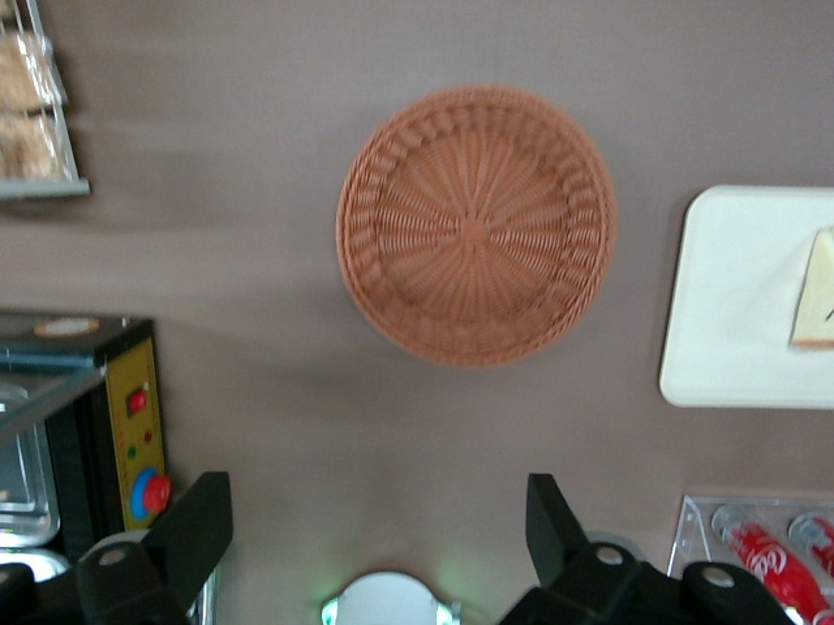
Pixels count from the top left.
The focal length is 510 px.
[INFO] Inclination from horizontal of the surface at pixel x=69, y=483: 13°
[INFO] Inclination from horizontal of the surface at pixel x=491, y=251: 2°
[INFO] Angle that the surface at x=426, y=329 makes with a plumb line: 38°
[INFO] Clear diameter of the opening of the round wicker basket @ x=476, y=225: 27.4 cm
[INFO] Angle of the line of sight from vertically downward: 15°
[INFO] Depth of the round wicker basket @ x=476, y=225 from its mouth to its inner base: 4.5 cm
